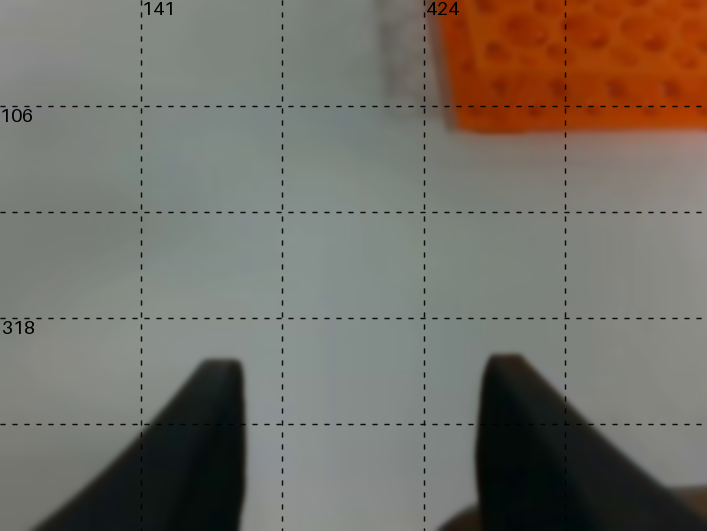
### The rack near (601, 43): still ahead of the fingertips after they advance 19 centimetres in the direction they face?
Yes.

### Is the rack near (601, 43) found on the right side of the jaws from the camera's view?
Yes.

